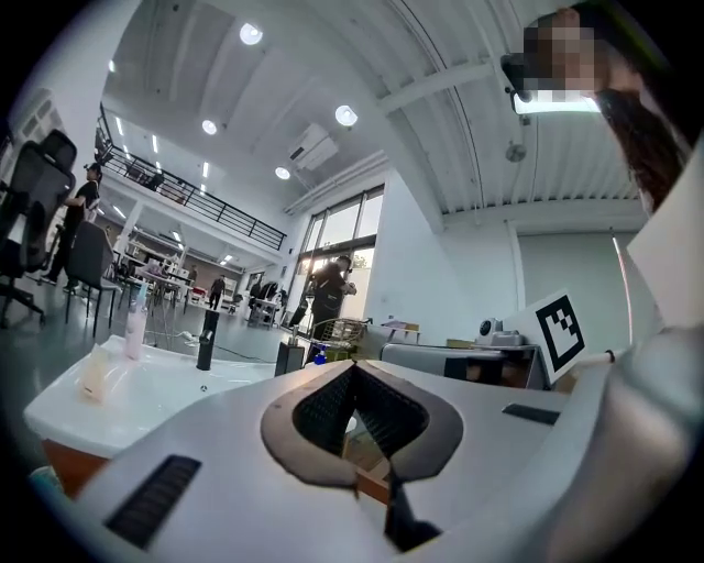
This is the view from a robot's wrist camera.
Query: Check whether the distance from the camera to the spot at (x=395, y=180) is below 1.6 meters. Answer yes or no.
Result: No
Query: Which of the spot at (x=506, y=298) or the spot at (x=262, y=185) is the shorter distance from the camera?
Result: The spot at (x=506, y=298), by the look of it.
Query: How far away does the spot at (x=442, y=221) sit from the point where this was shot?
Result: Roughly 2.30 meters.
